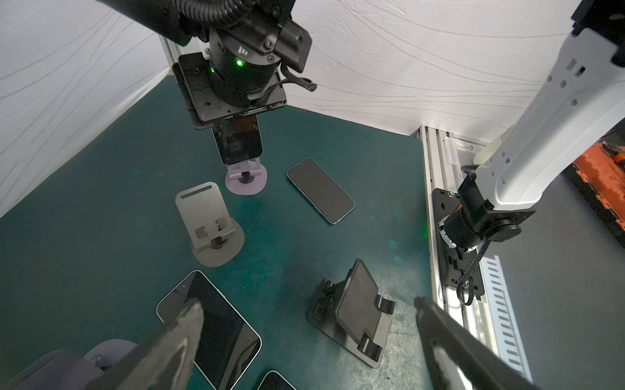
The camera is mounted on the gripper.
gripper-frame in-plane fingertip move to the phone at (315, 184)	Right by 1.4 centimetres, down by 11.2 centimetres
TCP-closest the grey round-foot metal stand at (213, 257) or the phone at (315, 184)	The grey round-foot metal stand
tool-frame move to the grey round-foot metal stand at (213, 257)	Left by 15.5 centimetres, down by 16.8 centimetres, forward by 20.9 centimetres
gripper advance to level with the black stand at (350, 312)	9.5 centimetres
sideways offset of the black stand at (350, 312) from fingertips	Right by 4.5 centimetres
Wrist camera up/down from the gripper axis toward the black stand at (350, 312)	Down
